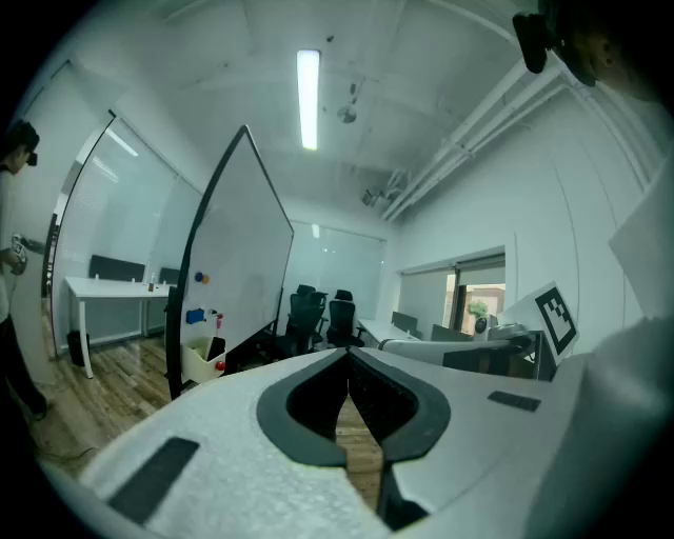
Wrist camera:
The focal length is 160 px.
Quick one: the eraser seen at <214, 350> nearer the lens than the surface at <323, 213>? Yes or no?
Yes.
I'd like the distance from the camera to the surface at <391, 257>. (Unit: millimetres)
3203 millimetres.
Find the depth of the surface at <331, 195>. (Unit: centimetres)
315 centimetres.
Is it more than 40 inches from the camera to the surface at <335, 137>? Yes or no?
Yes.
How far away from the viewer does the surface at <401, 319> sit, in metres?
2.41 metres.
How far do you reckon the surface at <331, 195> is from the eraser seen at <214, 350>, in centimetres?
330 centimetres.
